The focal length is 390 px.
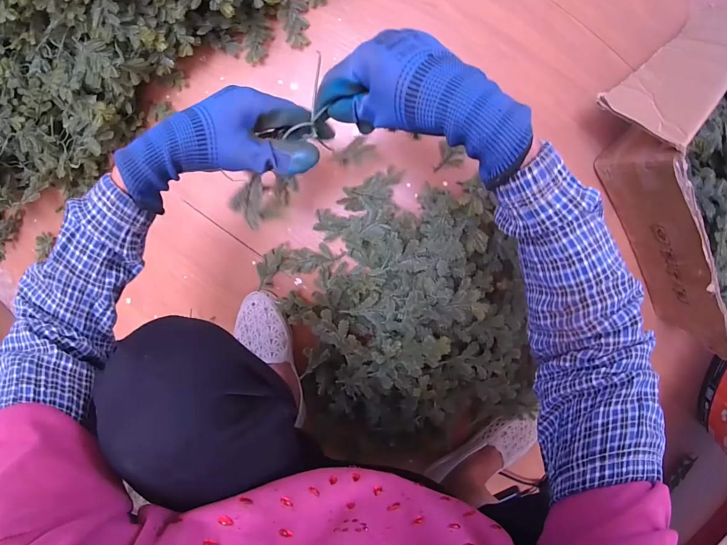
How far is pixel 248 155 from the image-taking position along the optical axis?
269 mm

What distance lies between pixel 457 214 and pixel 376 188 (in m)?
0.113

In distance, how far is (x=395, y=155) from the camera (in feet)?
1.702

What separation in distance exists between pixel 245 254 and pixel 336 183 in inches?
6.99

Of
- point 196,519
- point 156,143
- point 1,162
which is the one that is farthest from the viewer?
point 1,162

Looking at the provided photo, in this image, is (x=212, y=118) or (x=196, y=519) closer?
(x=196, y=519)

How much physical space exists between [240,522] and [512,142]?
0.923ft

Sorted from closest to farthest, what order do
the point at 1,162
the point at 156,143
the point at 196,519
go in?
the point at 196,519 → the point at 156,143 → the point at 1,162

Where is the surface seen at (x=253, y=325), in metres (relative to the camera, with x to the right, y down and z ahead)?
(-0.162, 0.082, 0.558)

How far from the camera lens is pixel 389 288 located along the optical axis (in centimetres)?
51.7

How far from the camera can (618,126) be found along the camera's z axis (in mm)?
487

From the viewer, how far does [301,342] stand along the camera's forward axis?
0.603 meters

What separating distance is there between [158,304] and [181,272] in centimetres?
8.6

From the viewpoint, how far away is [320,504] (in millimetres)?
236

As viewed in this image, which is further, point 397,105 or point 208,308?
point 208,308

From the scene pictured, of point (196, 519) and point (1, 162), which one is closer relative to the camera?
point (196, 519)

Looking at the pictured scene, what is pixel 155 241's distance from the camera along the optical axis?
0.591 m

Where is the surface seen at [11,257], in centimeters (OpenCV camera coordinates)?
(-83.7, -1.9, 64.1)

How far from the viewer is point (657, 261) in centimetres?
44.3

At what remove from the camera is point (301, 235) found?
0.560 m

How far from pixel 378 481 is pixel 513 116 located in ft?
0.909

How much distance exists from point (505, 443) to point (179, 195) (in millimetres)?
682

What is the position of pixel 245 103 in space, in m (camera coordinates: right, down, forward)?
(-0.087, -0.129, 0.263)
